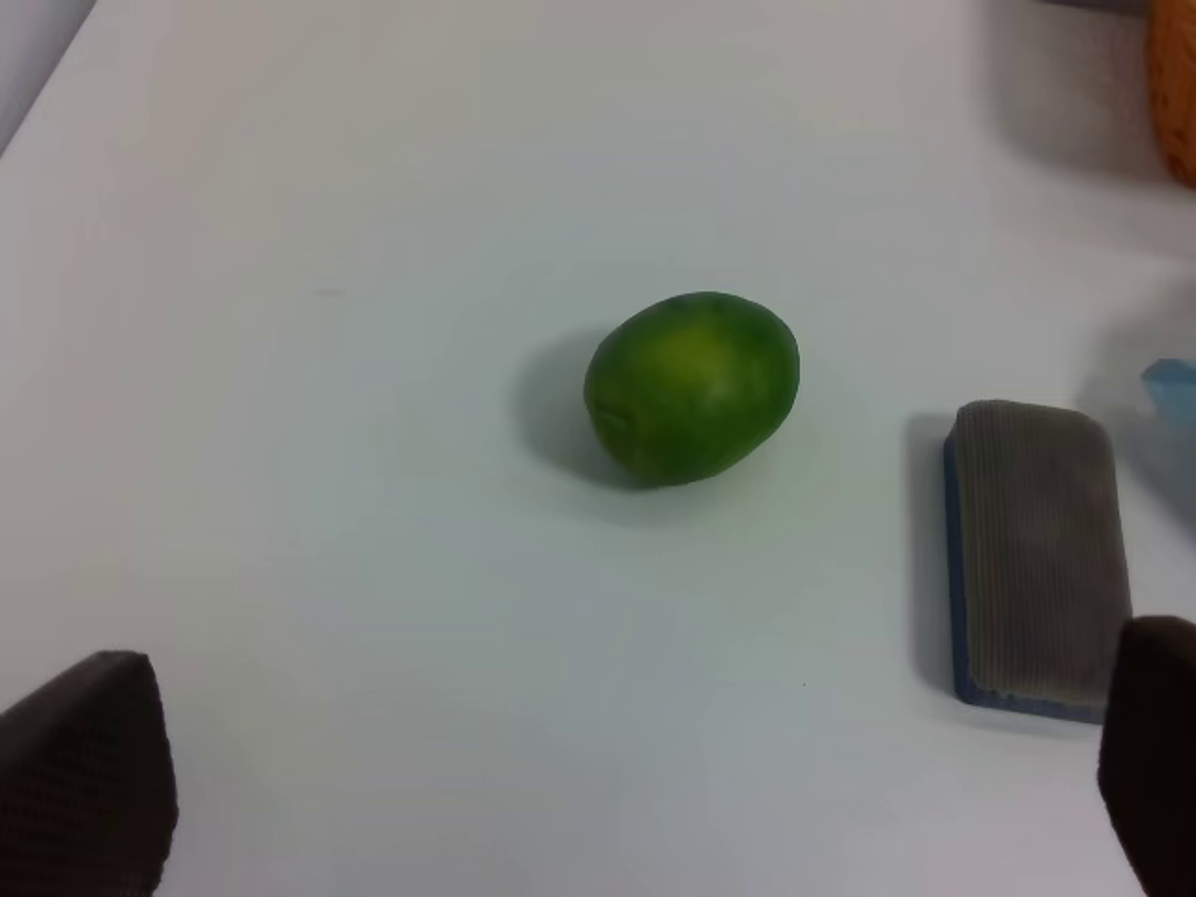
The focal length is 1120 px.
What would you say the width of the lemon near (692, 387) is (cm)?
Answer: 5.6 cm
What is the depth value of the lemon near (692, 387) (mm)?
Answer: 281 mm
